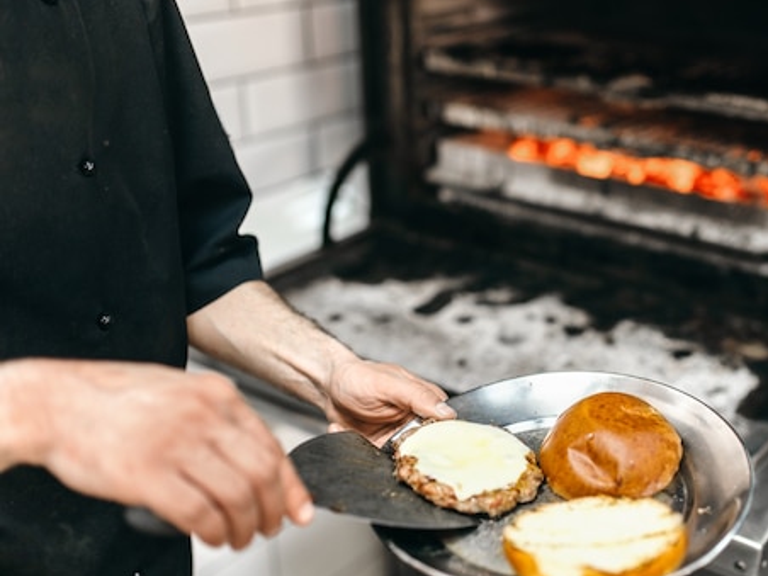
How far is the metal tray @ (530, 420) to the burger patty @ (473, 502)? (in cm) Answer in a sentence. A straight line from the metal tray @ (530, 420) to the burger patty @ (473, 502) would be 15.1 centimetres long.
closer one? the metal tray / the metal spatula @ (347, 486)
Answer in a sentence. In the comparison between the metal tray and the metal spatula @ (347, 486), the closer to the camera is the metal spatula.
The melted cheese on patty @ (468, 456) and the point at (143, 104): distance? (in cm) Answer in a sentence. Measured point to point, the melted cheese on patty @ (468, 456) and the point at (143, 104) are 39.6 centimetres apart.
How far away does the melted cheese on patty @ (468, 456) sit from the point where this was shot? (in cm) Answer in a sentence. Seen from the camera, the melted cheese on patty @ (468, 456) lies at a depth of 109.8 centimetres.
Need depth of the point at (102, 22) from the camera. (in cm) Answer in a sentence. The estimated depth of the point at (102, 22) from the camera is 115.6 centimetres.
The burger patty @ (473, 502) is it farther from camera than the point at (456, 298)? no
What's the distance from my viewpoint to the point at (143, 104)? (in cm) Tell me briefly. The depth of the point at (143, 104) is 119.0 centimetres.
